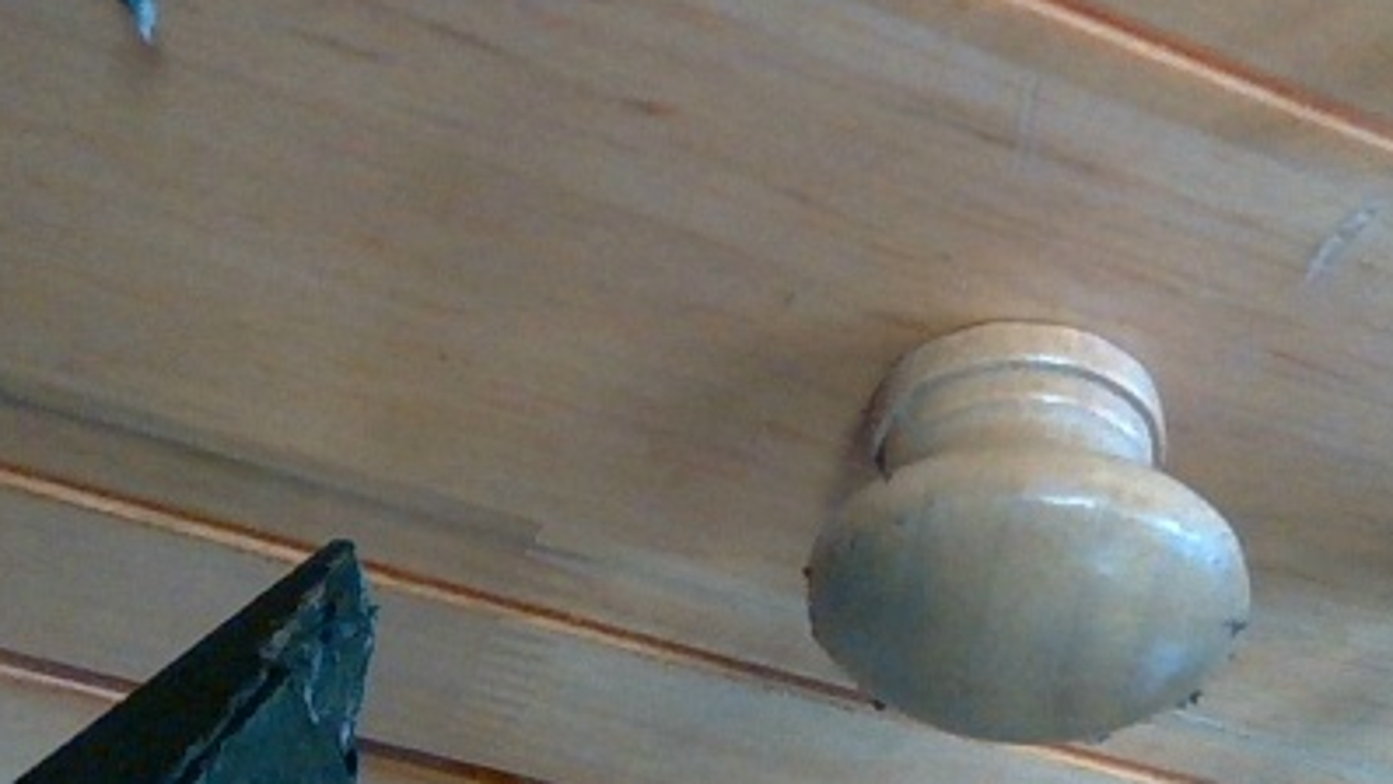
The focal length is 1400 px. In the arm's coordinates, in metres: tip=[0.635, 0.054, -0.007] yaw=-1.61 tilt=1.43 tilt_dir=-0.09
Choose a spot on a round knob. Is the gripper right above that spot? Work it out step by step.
Round knob: pixel (1023, 589)
Where the gripper would land: (913, 571)
Gap right in the image ≈ -0.001 m
Gap up in the image ≈ -0.015 m
Image right, in the arm's axes = (cos(yaw), sin(yaw)) = (cos(-1.61), sin(-1.61)) = (-0.039, -0.999)
Image up, in the arm's axes = (-sin(yaw), cos(yaw)) = (0.999, -0.039)
Move = gap right · image right + gap up · image up = -0.001 · (-0.039, -0.999) + (-0.015) · (0.999, -0.039) = (-0.015, 0.002) m
New position = tip + move = (0.635, 0.054) + (-0.015, 0.002) = (0.620, 0.056) m
Length of the move = √((-0.015)² + 0.002²) = 0.015 m
Lined up (within 0.02 m)? 0.015 < 0.02, so yes
